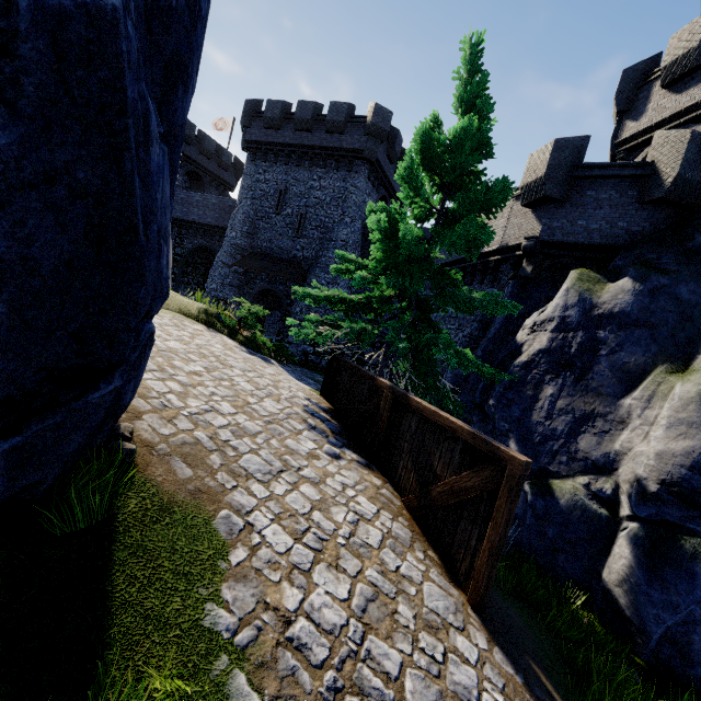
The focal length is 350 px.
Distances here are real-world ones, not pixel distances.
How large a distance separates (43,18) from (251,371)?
7.63 m

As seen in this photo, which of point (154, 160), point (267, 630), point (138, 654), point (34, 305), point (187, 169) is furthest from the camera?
point (187, 169)

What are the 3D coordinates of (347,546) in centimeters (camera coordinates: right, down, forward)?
(-3, 238, 427)

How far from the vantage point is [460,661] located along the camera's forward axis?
11.4 feet

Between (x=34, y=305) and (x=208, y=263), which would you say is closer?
(x=34, y=305)

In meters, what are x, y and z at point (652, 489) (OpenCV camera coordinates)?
(5.73, 2.63, 6.66)

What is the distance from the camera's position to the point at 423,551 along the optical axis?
4.77 metres

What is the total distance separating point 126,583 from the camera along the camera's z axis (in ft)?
9.45

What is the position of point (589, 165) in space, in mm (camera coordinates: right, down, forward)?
(7794, -6010, 11414)

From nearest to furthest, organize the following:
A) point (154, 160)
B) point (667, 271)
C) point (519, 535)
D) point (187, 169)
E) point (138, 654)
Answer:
point (154, 160)
point (138, 654)
point (519, 535)
point (667, 271)
point (187, 169)

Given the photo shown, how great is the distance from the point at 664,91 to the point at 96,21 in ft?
65.2

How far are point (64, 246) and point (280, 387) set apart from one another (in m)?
6.98

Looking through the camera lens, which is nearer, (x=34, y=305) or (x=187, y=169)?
(x=34, y=305)

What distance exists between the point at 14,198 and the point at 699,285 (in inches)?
489

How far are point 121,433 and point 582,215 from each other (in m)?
13.8

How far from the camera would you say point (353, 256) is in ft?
29.2

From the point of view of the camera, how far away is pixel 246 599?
3211 mm

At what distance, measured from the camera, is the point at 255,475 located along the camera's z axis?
473 centimetres

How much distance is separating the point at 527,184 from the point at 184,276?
30.9 meters

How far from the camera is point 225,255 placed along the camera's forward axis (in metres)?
26.3

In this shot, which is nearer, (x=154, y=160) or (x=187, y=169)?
(x=154, y=160)

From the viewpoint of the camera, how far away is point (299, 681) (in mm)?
2834

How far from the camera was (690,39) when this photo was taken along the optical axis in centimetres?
1234
